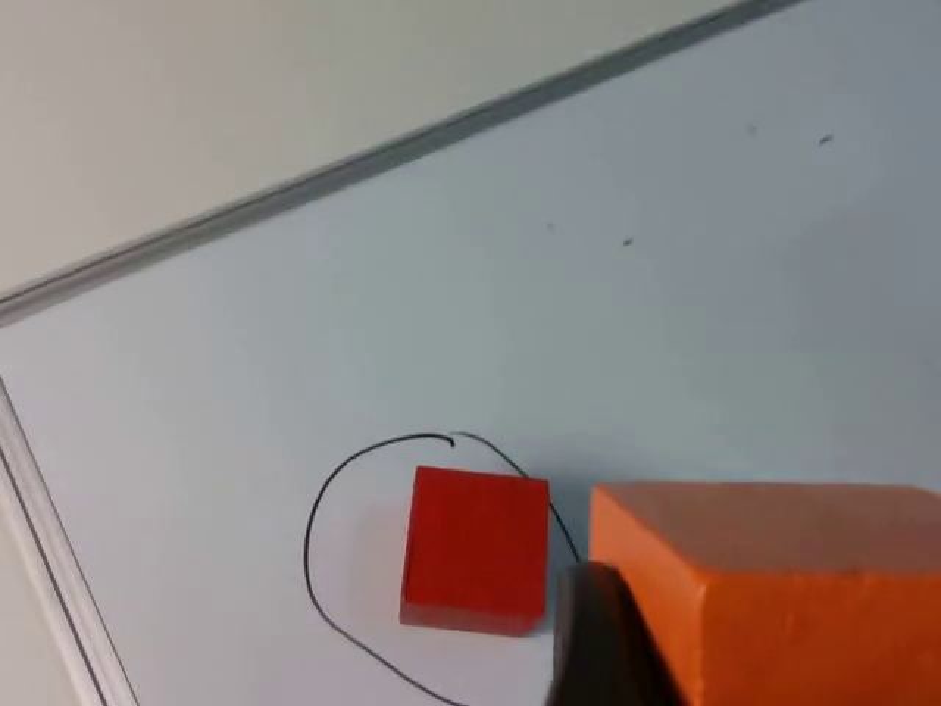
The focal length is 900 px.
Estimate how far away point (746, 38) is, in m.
0.532
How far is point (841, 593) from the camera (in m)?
0.088
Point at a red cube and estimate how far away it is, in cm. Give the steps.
Pixel: (478, 525)
Edge pixels: (407, 544), (546, 559)
Span in pixels = √((546 − 407)² + (559 − 544)²) = 140 px
True span ≈ 4.9 cm
Distance from the camera = focal length × true span ÷ span in pixels = 900 × 4.9 ÷ 140 = 31.5 cm
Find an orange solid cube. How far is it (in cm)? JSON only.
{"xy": [782, 594], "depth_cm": 8.8}
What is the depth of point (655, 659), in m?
0.099
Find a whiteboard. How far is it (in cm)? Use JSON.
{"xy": [668, 275], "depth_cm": 44.4}
